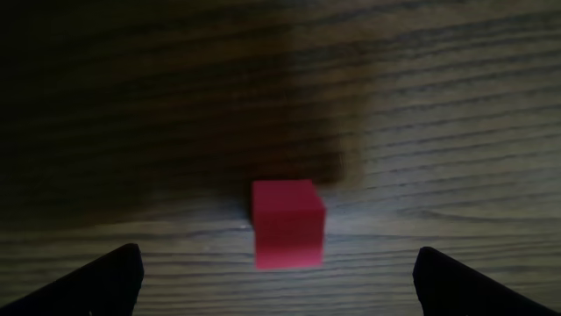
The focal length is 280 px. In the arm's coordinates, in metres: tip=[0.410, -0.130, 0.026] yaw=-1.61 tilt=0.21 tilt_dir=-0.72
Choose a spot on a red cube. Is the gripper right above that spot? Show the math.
Red cube: at (288, 223)
Going straight down, the gripper lands at: (273, 252)
Offset right in the image ≈ 0.005 m
Offset up in the image ≈ 0.011 m
Image right, in the arm's axes = (cos(yaw), sin(yaw)) = (cos(-1.61), sin(-1.61)) = (-0.039, -0.999)
Image up, in the arm's axes = (-sin(yaw), cos(yaw)) = (0.999, -0.039)
Move = offset right × image right + offset up × image up = 0.005 × (-0.039, -0.999) + 0.011 × (0.999, -0.039) = (0.011, -0.005) m
Goal = tip + move = (0.410, -0.130) + (0.011, -0.005) = (0.421, -0.135) m
Length of the move = √(0.011² + (-0.005)²) = 0.012 m
Lined up (within 0.02 m)? 0.012 < 0.02, so yes
